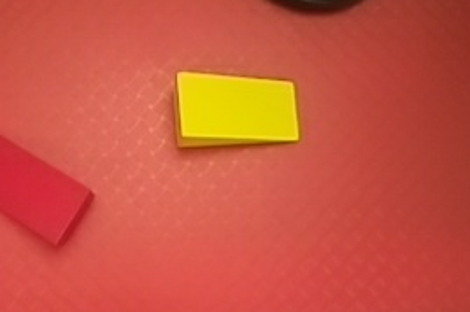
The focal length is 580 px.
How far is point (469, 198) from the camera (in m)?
0.29
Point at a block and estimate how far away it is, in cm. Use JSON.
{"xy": [20, 184], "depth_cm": 28.3}
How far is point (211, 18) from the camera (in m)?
0.30
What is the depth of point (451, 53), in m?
0.30
